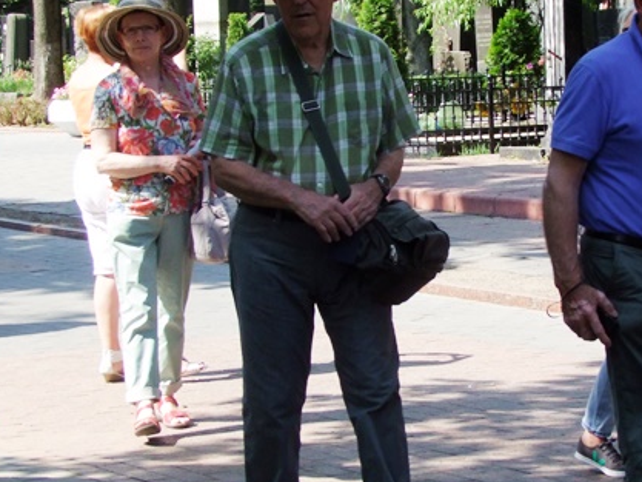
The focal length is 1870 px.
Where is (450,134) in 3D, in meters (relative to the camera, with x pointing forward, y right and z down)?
(25.55, 1.76, -1.45)

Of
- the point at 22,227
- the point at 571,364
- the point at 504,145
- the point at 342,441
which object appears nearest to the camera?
the point at 342,441

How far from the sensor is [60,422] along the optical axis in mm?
8762

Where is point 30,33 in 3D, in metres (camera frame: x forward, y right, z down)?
(50.63, -7.68, -5.52)

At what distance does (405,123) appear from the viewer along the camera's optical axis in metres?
6.04

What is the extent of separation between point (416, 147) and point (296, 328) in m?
19.5

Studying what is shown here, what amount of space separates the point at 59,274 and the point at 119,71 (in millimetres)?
6459

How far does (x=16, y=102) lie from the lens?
1537 inches

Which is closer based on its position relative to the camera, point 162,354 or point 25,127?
point 162,354

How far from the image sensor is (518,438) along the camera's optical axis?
7929 mm

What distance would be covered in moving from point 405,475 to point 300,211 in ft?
2.95

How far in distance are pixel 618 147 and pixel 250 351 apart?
142 centimetres

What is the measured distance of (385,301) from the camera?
5.83m

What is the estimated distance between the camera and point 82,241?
16.9 meters

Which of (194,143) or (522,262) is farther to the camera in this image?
(522,262)

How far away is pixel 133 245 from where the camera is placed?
819cm

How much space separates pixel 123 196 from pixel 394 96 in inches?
96.1

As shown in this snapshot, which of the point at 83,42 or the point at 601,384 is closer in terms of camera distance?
the point at 601,384

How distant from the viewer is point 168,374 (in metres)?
8.41

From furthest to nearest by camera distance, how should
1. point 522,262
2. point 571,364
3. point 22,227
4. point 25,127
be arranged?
1. point 25,127
2. point 22,227
3. point 522,262
4. point 571,364

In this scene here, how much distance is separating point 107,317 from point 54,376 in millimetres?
630

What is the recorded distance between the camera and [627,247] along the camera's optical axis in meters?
5.08

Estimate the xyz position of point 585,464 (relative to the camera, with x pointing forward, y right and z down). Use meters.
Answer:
(7.35, 1.04, 0.88)
